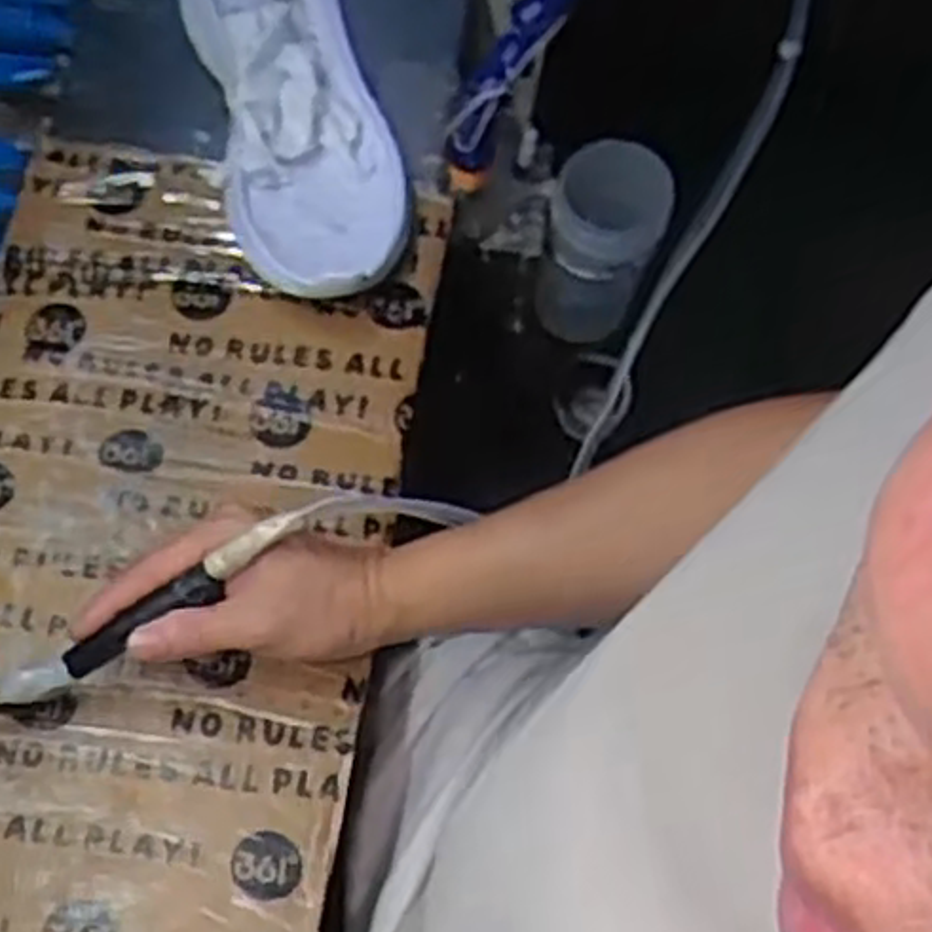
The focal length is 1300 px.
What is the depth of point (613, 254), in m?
0.812
